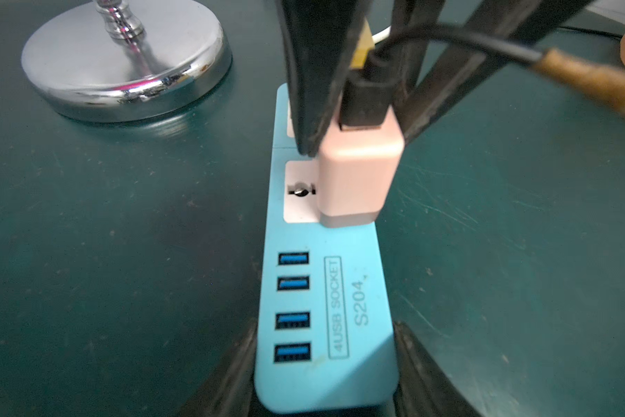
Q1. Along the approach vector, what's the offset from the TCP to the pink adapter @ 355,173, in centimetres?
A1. approx. 0.8 cm

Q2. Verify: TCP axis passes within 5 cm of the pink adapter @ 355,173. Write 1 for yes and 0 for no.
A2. 0

